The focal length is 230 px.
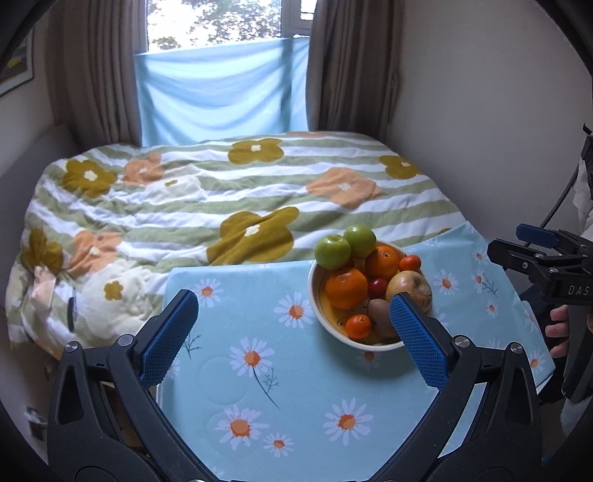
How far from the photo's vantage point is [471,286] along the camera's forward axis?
349 millimetres

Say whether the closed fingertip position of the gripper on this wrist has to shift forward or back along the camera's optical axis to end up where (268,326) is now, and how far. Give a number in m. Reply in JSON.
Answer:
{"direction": "forward", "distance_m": 0.176}

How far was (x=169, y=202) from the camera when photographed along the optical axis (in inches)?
30.69

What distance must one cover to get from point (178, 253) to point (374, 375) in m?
0.612

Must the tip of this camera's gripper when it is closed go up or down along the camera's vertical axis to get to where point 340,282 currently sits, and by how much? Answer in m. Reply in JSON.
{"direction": "down", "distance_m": 0.041}

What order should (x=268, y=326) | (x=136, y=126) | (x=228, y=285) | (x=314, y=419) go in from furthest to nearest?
(x=136, y=126)
(x=228, y=285)
(x=268, y=326)
(x=314, y=419)

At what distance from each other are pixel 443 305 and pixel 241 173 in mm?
844

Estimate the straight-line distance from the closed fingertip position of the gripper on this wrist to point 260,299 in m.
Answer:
0.228

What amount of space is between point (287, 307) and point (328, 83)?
4.453 feet

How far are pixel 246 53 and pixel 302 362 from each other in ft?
4.956

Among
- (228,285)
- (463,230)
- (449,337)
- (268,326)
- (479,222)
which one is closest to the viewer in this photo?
(449,337)

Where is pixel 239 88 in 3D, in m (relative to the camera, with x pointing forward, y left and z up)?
(1.221, 0.352, 0.869)

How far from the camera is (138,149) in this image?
1.060m

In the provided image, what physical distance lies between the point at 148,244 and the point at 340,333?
0.668 meters

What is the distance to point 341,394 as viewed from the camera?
23.4 cm

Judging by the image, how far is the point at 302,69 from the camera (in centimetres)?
123.5

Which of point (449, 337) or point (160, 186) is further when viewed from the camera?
point (160, 186)

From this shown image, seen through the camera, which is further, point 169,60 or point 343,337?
point 169,60

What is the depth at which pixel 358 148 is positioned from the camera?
3.763 feet

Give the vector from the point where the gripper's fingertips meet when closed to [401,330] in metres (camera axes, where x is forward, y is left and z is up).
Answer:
(-0.037, -0.052, -0.015)

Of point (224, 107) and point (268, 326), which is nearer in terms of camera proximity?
point (268, 326)

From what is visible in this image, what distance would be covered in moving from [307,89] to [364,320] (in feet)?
4.478

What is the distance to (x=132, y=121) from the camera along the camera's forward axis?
41.76 inches

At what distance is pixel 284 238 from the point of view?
660mm

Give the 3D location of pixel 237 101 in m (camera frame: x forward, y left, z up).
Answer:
(1.273, 0.369, 0.802)

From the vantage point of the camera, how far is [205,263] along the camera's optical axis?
2.017 feet

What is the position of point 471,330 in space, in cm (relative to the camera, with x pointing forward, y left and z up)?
(28.1, -31.3, -18.3)
